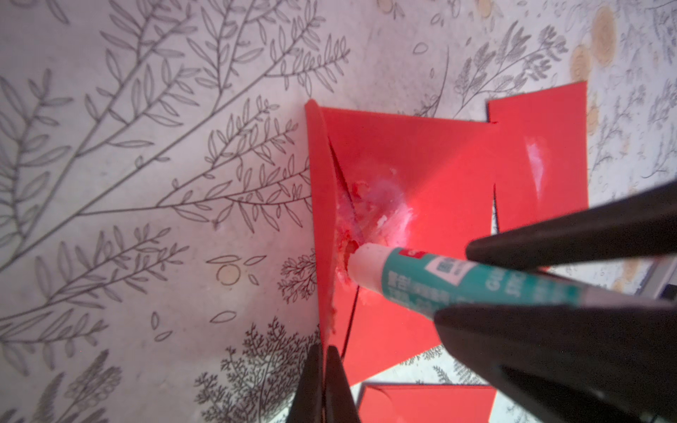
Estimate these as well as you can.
(1) Is the red envelope at pixel (421, 165) to the gripper's left or to its right?
Solution: right
(2) How far in front of the tool tip does the red envelope at pixel (421, 165) sit along the tool axis, ignoring sideways offset? Report lengths in m. Number only.
Solution: 0.04
(3) Looking at the wrist camera feed, what's the up/down separation between the red envelope at pixel (421, 165) and the gripper's pointing line? Report lengths in m.
Solution: up: 0.06
